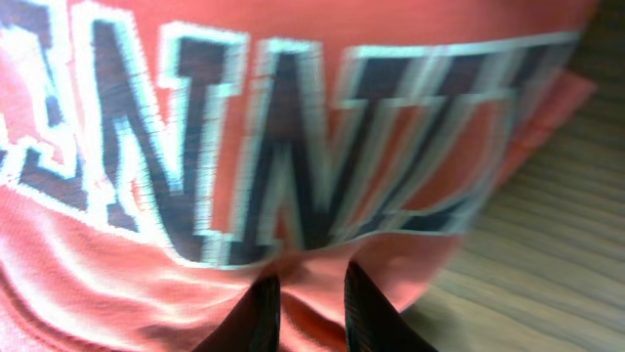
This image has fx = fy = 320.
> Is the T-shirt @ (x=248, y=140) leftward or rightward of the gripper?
left
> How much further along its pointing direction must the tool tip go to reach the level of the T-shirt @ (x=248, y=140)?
18 mm
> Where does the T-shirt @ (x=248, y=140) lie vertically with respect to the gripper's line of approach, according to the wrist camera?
41 mm up
